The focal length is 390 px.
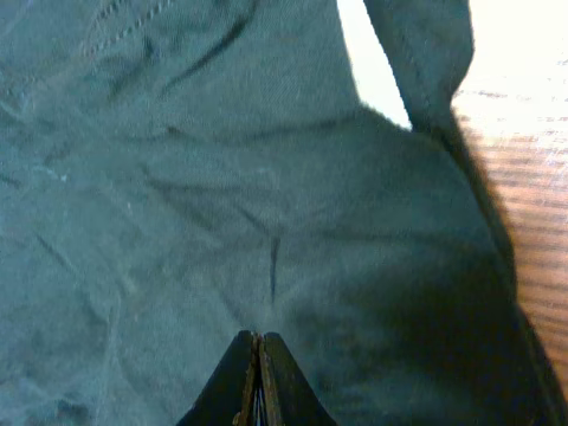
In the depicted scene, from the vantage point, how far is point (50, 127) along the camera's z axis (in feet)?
0.614

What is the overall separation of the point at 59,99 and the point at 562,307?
216mm

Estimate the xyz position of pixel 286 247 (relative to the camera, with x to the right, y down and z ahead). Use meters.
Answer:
(0.001, 0.012, 0.137)

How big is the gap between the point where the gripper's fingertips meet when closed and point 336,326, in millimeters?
40

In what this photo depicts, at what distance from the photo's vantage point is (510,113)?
11.2 centimetres

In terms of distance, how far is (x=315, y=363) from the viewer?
129mm

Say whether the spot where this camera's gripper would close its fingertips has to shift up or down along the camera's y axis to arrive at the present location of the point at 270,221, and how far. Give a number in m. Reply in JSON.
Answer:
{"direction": "up", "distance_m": 0.031}

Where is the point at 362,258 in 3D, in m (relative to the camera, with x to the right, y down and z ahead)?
(0.025, 0.015, 0.125)

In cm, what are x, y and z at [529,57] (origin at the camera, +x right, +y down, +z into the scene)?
(6.7, -4.3, 10.9)

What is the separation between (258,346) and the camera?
8.8cm

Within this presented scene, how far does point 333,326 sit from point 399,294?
2.4 cm

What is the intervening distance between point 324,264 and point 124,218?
9.5 centimetres

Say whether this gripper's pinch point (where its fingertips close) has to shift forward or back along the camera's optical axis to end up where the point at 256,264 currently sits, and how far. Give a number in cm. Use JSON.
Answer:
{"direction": "forward", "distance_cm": 4.7}

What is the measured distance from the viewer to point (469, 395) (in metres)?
0.115

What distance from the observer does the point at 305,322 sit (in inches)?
5.16

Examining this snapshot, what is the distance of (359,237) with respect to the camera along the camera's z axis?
12.6cm

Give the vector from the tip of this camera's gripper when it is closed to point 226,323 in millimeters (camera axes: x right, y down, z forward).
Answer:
(-15, 8, 50)

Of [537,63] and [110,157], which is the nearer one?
[537,63]

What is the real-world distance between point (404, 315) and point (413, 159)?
48 millimetres

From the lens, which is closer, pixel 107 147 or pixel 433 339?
pixel 433 339

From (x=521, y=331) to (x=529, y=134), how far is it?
5.5cm

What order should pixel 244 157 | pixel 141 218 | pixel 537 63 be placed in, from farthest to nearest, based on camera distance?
pixel 141 218 > pixel 244 157 > pixel 537 63

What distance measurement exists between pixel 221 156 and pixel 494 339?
0.353 ft

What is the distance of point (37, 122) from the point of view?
19.1cm

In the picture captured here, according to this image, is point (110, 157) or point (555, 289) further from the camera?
point (110, 157)

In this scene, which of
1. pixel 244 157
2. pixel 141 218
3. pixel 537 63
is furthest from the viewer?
pixel 141 218

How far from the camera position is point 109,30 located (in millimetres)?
168
